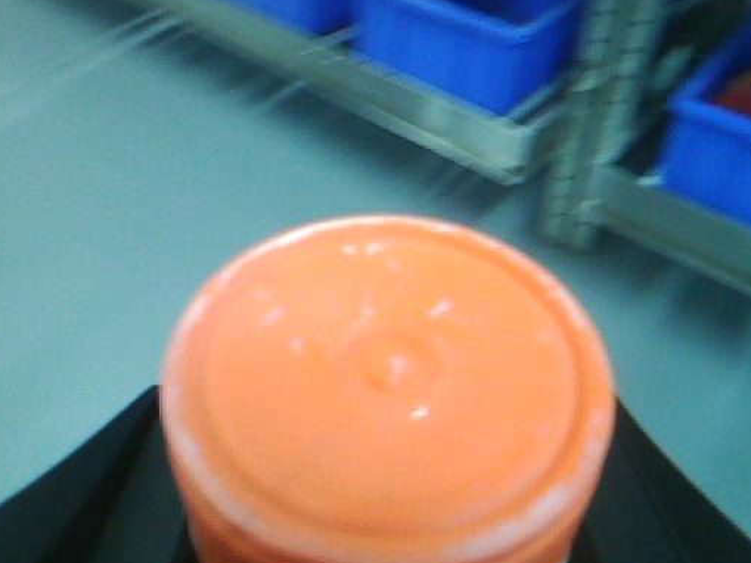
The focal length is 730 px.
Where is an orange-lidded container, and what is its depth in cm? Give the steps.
Pixel: (387, 373)
Edge pixels: (161, 411), (614, 411)
Apparent size = 614 - 161 = 453 px
Actual size: about 5.4 cm
Distance from the camera = focal length * actual size / apparent size = 730 * 5.4 / 453 = 8.7 cm
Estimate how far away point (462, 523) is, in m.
0.076
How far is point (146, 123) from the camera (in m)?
1.785
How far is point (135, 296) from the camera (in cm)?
139.6
